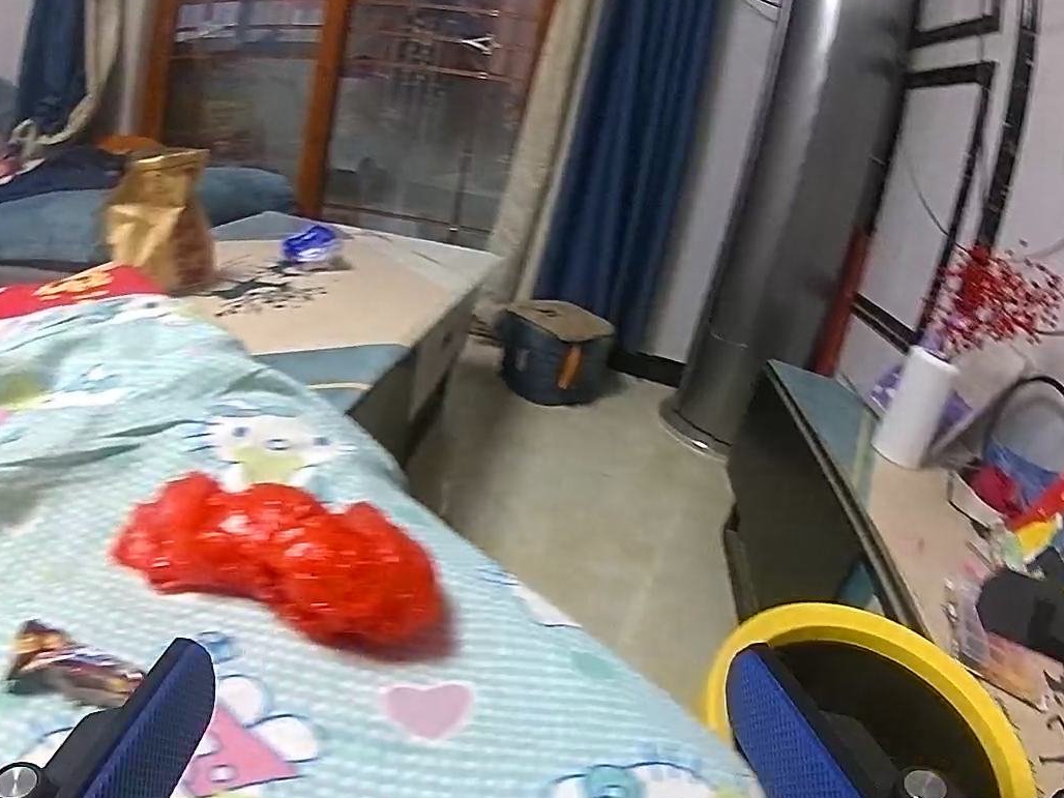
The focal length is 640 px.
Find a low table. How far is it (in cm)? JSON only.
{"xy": [374, 292], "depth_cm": 115.2}
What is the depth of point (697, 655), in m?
1.09
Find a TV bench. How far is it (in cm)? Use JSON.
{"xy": [839, 457], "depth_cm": 87.7}
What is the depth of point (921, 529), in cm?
72.6
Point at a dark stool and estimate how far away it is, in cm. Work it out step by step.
Pixel: (555, 349)
Opposite edges: (501, 354), (611, 352)
Apparent size = sqrt((611 - 501)^2 + (354 - 352)^2) = 110 px
Actual size: about 33.4 cm
Distance = focal length * actual size / apparent size = 640 * 33.4 / 110 = 194.3 cm
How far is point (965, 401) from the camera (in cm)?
93.2
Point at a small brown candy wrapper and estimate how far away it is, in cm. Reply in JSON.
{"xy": [68, 670], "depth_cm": 18.7}
